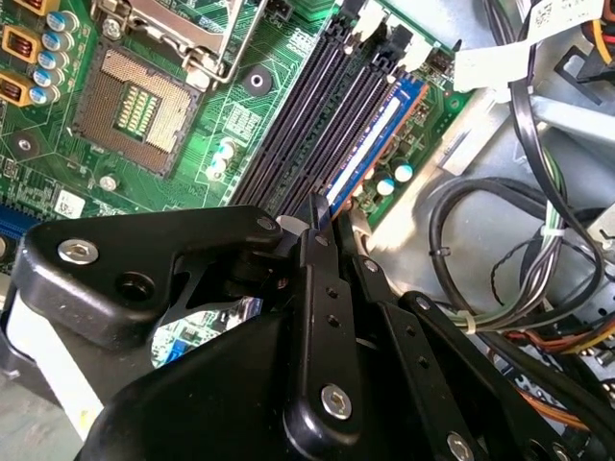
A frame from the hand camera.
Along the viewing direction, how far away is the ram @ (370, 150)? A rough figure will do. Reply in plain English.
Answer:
It's about 0.15 m away.
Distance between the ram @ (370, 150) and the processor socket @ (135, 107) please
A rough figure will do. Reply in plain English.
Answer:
My estimate is 0.10 m.
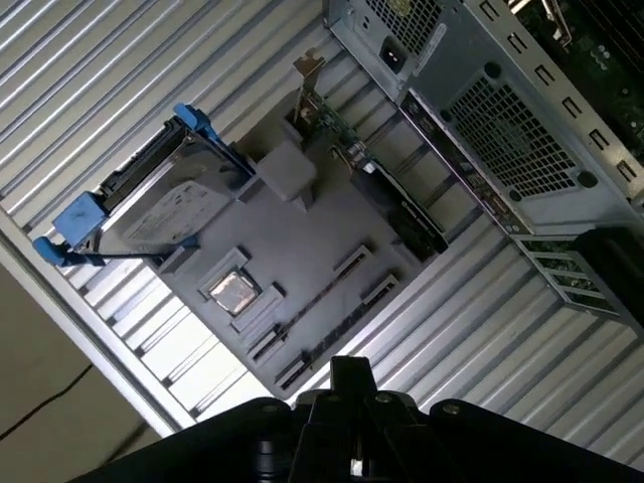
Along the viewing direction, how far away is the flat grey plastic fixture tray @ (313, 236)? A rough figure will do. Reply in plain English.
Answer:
It's about 0.37 m away.
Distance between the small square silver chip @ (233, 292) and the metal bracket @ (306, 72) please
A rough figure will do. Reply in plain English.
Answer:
My estimate is 0.20 m.
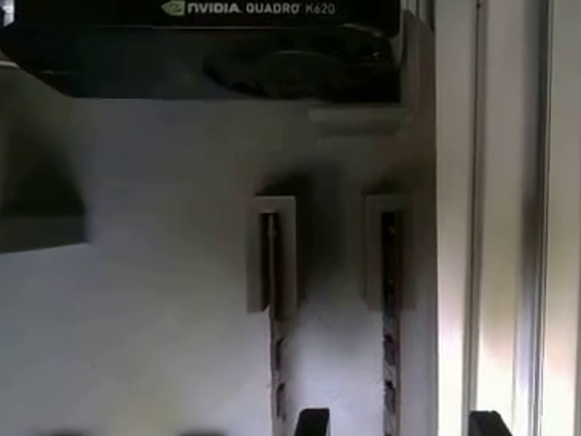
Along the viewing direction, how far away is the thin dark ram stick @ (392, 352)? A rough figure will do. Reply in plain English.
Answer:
It's about 0.20 m away.
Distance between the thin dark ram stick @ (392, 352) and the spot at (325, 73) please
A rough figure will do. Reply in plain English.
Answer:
My estimate is 0.09 m.
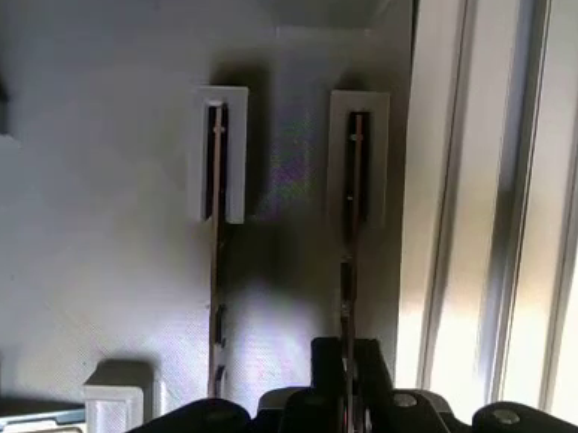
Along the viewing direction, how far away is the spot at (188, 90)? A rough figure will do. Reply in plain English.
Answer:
It's about 0.17 m away.
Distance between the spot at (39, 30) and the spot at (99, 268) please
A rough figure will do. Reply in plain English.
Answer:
My estimate is 0.07 m.
